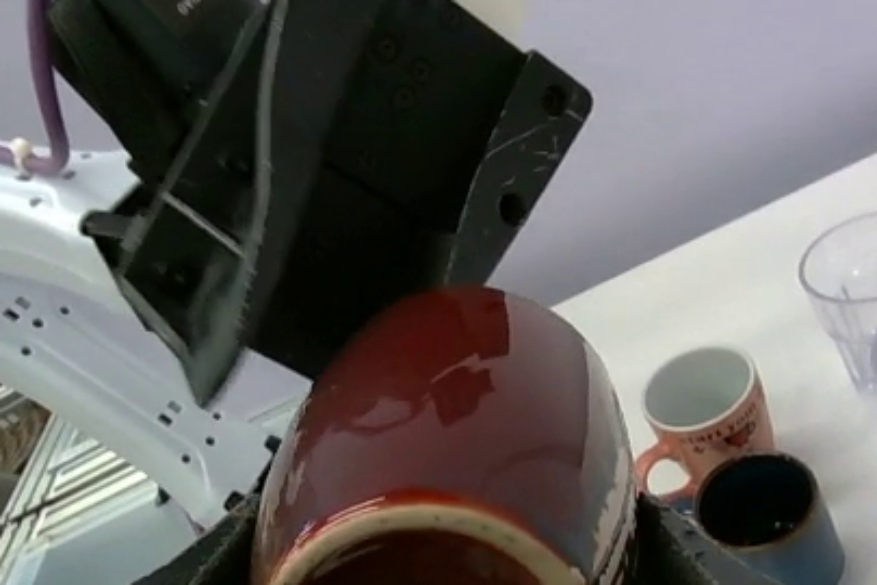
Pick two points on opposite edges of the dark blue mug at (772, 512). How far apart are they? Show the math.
True size ≈ 8.2 cm
Edges: (712, 474), (844, 557)
Size in the image = √((844 − 712)² + (557 − 474)²) = 156 px
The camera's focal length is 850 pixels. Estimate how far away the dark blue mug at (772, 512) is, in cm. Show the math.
Distance = focal length × true size ÷ size in the image = 850 × 8.2 ÷ 156 = 44.7 cm
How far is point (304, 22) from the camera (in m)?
0.174
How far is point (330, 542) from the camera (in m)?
0.094
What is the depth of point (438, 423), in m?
0.105
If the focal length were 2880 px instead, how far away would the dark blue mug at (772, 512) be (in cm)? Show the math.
Distance = focal length × true size ÷ size in the image = 2880 × 8.2 ÷ 156 = 151.4 cm
